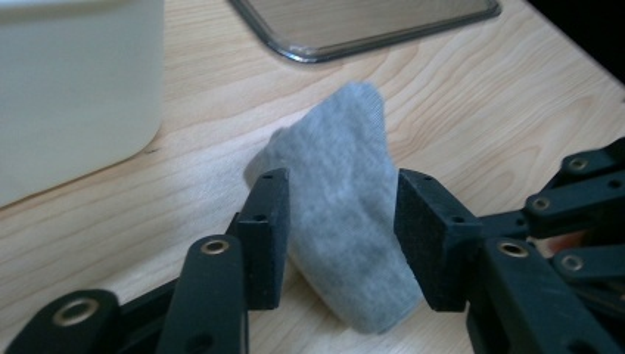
Find the depth of the sock at 347,214. In mm, please. 102
Which is closer: pixel 137,279, pixel 407,192? pixel 407,192
Please report the distance between the lens and pixel 310,227. In mm, please. 100
Identify whichever of pixel 392,341 and pixel 531,65 lies farther from the camera. pixel 531,65
What depth does the camera see pixel 325,317 at? In mm, please. 126
